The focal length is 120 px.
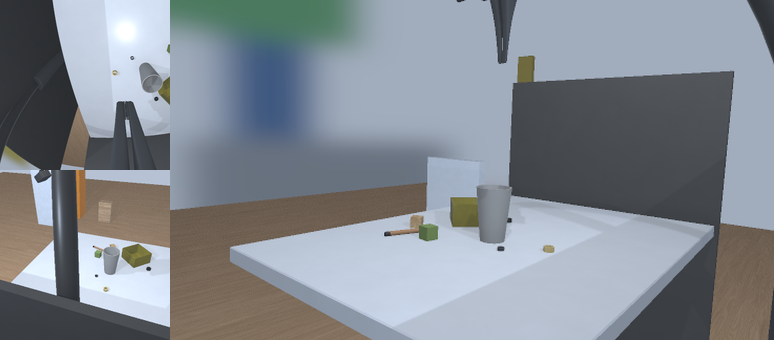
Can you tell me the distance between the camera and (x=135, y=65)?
16.71 inches

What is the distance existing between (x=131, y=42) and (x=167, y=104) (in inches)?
15.46

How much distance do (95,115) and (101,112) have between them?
5.0 centimetres

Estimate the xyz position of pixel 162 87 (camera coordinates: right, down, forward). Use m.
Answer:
(0.328, 0.009, 0.420)

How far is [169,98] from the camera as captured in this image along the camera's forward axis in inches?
17.85

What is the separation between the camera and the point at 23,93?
1.534 feet

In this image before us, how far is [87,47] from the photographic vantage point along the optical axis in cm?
42.7

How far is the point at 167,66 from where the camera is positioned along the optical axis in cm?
38.7

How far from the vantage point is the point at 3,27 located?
340mm

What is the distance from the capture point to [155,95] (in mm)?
482

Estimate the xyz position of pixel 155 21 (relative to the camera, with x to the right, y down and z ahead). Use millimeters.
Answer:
(229, -223, 307)

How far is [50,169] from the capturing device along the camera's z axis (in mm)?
551

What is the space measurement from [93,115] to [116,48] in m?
0.40

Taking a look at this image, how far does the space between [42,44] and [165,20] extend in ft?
1.97

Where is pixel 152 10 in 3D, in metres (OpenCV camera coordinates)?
(0.213, -0.255, 0.288)

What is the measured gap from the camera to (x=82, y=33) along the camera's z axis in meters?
0.40

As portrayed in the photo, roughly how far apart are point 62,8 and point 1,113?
0.43m
